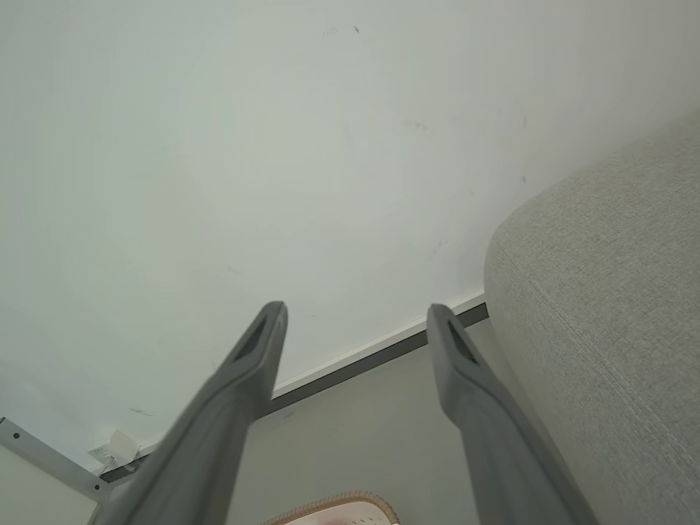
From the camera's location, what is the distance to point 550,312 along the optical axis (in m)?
0.292

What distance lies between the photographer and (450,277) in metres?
0.722

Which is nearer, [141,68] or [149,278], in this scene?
[141,68]

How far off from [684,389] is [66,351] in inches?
41.26

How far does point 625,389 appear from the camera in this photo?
20.9 cm

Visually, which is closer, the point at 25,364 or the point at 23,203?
the point at 23,203

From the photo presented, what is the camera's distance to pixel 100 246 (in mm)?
684

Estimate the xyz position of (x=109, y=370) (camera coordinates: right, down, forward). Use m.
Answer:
(-0.573, 0.256, 0.823)

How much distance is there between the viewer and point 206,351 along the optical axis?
0.800 meters

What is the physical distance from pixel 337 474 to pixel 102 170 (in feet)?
2.265

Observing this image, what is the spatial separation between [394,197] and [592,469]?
0.500 meters

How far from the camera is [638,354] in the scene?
0.211 meters

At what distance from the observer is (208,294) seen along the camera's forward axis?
73.4 centimetres

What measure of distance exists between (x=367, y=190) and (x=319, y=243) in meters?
0.136

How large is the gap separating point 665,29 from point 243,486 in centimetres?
113.4

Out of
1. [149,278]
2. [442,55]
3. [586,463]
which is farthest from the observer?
[149,278]

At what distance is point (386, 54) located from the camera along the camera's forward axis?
549 millimetres

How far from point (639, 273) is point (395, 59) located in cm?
46.1

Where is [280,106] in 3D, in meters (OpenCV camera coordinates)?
(-0.111, -0.245, 0.582)

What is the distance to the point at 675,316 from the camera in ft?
0.676

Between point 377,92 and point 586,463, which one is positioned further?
point 377,92

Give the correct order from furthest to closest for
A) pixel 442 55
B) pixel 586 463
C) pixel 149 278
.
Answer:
pixel 149 278
pixel 442 55
pixel 586 463

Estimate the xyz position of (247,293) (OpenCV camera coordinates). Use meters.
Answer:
(-0.212, 0.065, 0.733)
